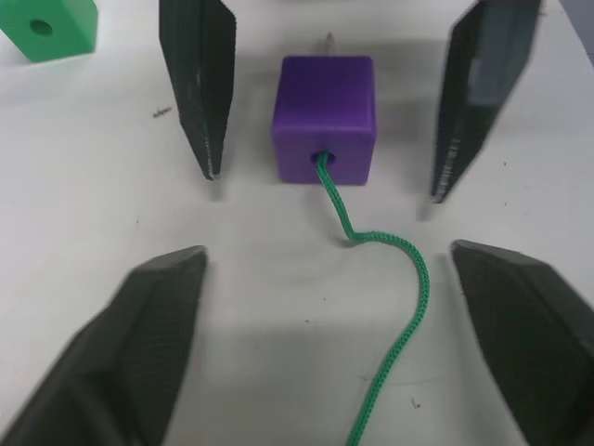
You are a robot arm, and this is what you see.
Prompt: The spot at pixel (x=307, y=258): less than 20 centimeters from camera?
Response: Yep.

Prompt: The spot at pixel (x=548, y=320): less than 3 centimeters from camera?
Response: Nope.

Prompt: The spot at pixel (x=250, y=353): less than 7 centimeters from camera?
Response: Nope.

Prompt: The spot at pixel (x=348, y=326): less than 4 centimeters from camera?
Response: Nope.

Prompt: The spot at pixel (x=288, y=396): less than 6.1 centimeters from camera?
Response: Nope.

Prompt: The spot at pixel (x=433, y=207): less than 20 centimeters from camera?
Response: Yep.

